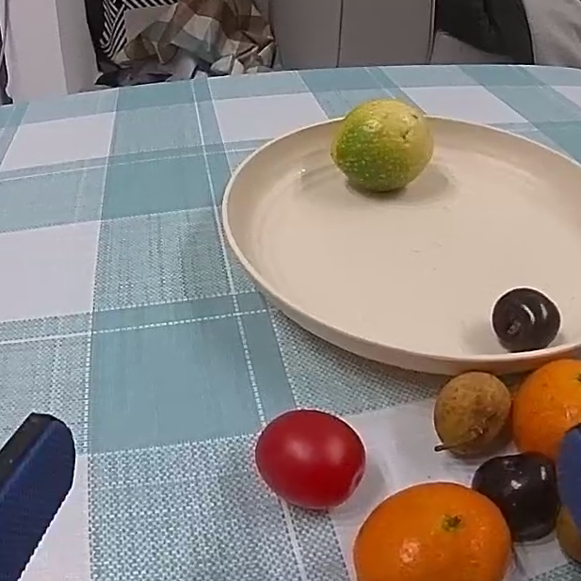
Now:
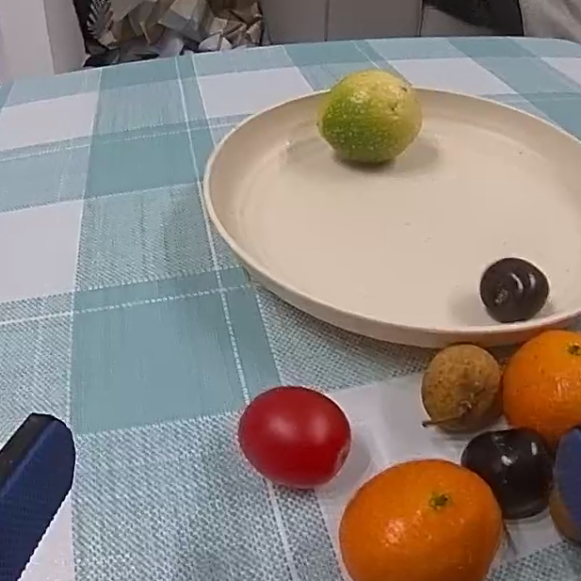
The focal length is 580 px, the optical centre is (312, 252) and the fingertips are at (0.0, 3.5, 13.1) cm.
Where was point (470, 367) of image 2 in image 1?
[482, 394]
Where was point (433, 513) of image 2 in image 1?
[445, 534]
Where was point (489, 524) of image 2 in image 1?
[498, 545]
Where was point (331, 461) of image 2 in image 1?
[346, 484]
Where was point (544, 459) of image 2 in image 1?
[552, 483]
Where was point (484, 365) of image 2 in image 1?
[495, 392]
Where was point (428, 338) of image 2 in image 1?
[441, 365]
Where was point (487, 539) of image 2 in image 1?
[496, 559]
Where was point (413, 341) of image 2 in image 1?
[427, 368]
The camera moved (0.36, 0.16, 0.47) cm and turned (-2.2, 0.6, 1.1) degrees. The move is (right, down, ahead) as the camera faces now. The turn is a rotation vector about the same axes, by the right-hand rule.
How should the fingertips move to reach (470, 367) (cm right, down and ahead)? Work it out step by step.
In image 1: (482, 394)
Lens distortion: small
Corrected for the turn = (482, 394) rotated by (2.2, -0.6, -1.1) degrees = (476, 367)
Disparity in x = 476 - 470 = 6 px, too small to triangulate
Depth ≈ 16.7 cm
Right of the camera ≈ 4.7 cm
Down from the camera ≈ 3.5 cm
Offset = (right, down, depth) - fingertips = (4.7, 3.5, 16.7) - (0.0, 3.5, 13.1) = (4.7, 0.0, 3.6) cm
Between the fingers? no
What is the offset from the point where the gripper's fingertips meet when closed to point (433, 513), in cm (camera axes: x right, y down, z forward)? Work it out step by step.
In image 1: (445, 534)
Lens distortion: too large to triangulate
Depth ≈ 12.2 cm
Right of the camera ≈ 2.8 cm
Down from the camera ≈ 6.0 cm
Offset = (right, down, depth) - fingertips = (2.8, 6.0, 12.2) - (0.0, 3.5, 13.1) = (2.8, 2.5, -0.9) cm
Between the fingers? no
